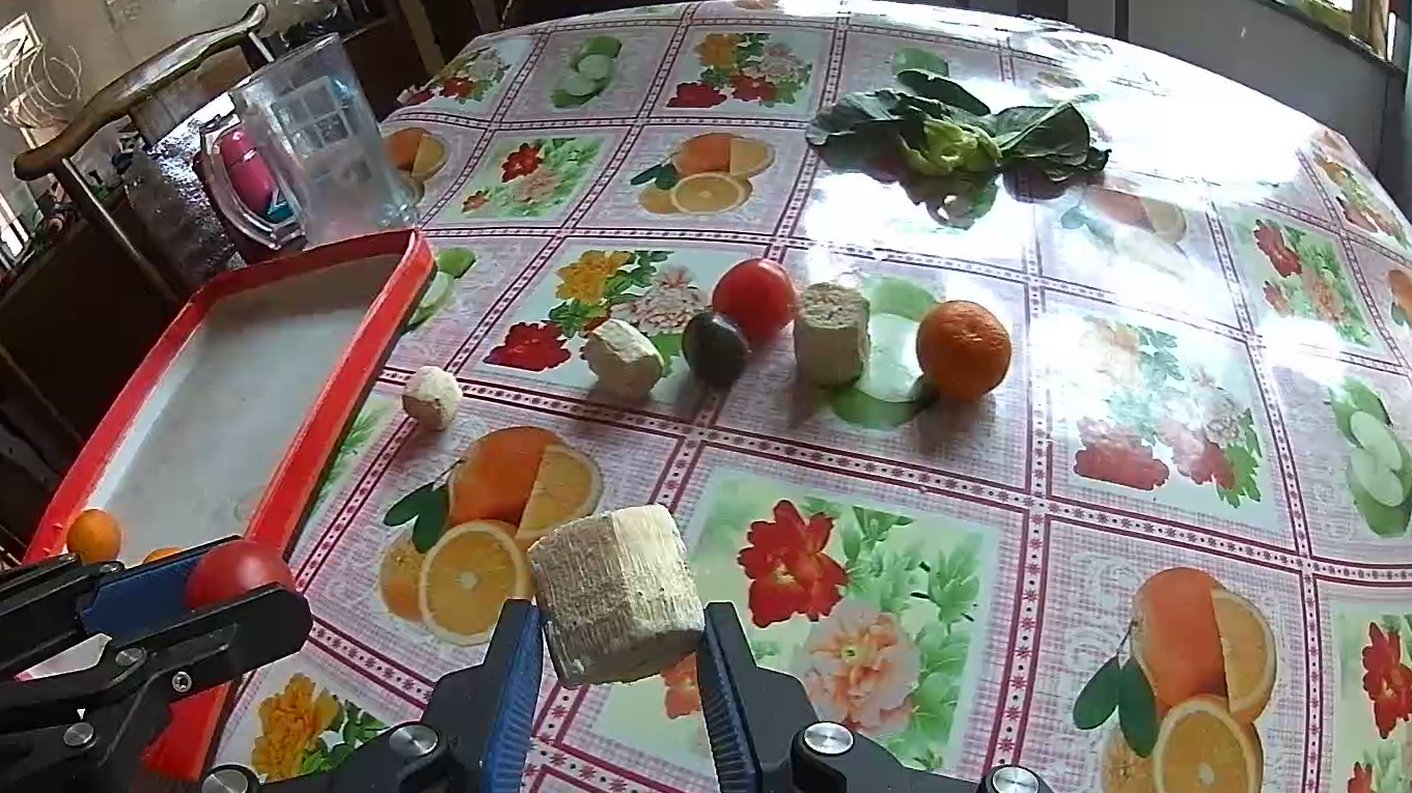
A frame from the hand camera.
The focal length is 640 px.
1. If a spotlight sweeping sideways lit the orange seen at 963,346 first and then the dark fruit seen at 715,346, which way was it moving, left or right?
left
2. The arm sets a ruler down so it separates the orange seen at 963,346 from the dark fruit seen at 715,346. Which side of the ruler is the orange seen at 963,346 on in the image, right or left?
right
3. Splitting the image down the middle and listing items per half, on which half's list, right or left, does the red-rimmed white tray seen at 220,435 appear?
left
